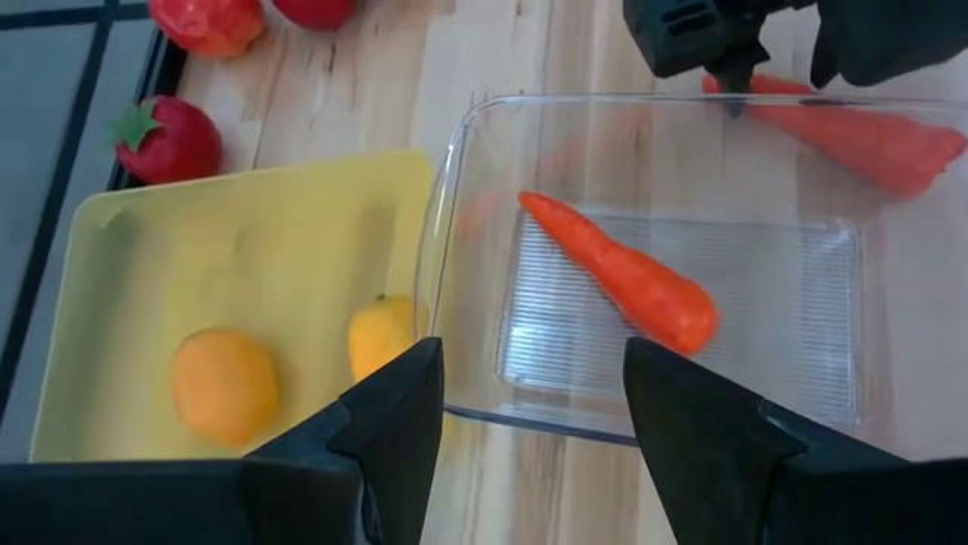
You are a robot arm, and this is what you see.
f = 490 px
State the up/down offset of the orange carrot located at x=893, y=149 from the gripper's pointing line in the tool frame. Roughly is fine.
3 centimetres up
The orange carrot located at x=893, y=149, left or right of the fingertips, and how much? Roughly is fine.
21 centimetres to the right
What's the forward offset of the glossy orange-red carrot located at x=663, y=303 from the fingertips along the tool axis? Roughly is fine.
Approximately 14 centimetres
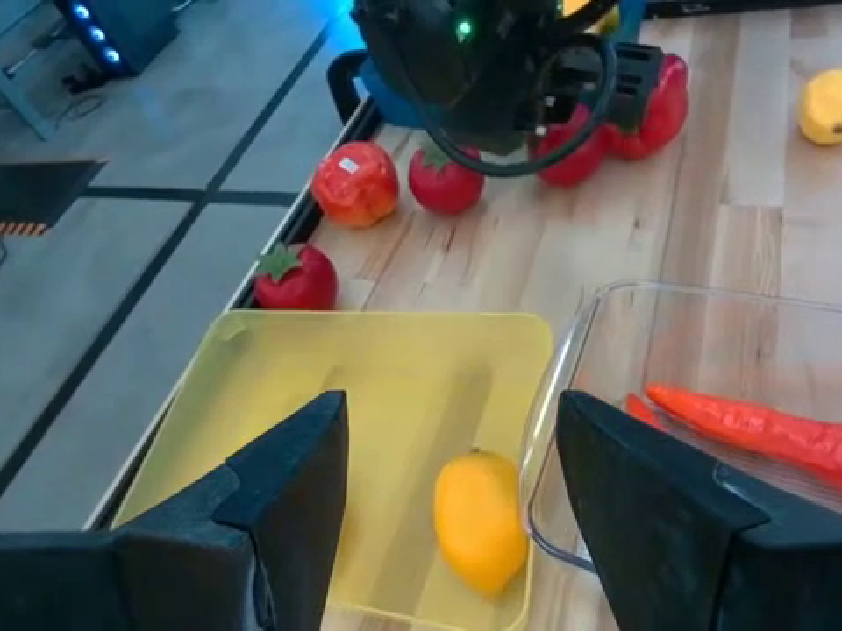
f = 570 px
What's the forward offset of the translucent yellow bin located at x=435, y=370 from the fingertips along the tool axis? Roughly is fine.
Approximately 29 centimetres
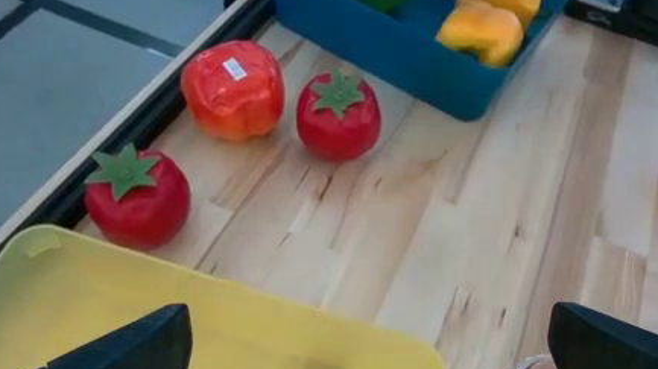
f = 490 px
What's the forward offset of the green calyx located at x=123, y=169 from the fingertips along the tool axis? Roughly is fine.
Approximately 21 centimetres
